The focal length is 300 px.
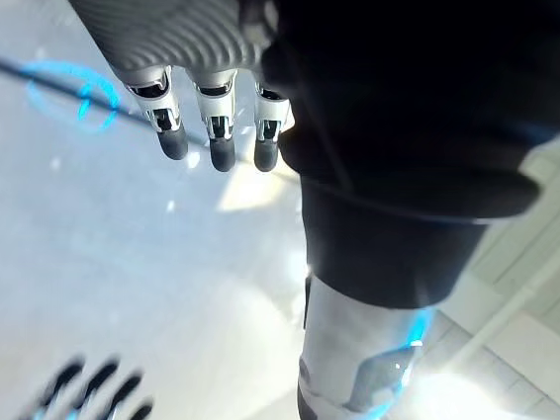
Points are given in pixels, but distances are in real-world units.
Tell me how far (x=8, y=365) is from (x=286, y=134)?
0.873 feet

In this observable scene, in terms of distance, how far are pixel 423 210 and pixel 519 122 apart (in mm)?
19

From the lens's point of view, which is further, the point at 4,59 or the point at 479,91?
the point at 4,59

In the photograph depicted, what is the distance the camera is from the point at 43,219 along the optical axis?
17.6 centimetres

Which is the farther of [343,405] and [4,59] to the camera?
[4,59]

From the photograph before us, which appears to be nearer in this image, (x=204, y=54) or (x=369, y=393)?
(x=204, y=54)

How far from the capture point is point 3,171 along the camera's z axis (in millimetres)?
149

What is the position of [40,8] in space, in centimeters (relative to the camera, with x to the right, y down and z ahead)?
(-10.8, -9.1, 13.3)

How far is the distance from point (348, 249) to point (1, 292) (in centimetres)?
21.6

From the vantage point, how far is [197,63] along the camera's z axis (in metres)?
0.075

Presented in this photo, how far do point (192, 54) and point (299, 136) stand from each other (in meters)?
0.035

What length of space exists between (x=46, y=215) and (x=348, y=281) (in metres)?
0.187

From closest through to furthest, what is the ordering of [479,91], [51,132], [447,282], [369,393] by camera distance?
[479,91], [447,282], [369,393], [51,132]

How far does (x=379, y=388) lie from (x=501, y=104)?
3.34 inches

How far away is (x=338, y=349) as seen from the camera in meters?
0.084

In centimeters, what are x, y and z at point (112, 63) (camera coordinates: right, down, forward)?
(-4.8, -4.2, 8.6)

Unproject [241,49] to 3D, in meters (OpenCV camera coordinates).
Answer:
(-0.009, -0.036, 0.067)

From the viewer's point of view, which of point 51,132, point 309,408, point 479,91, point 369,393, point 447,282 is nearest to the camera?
point 479,91

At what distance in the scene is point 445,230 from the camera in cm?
6.2

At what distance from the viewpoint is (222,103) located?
5.29 inches

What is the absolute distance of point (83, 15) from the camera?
69mm

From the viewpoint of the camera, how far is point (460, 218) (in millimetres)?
53

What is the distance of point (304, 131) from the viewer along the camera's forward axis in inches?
2.46
